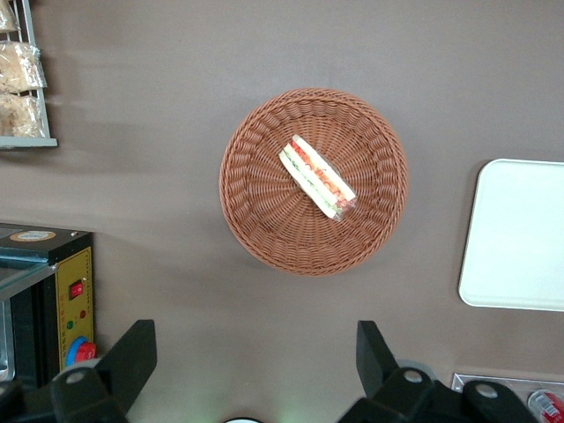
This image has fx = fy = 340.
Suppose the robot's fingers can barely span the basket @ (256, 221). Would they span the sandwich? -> yes
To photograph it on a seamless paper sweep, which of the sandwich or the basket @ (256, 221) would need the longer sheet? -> the basket
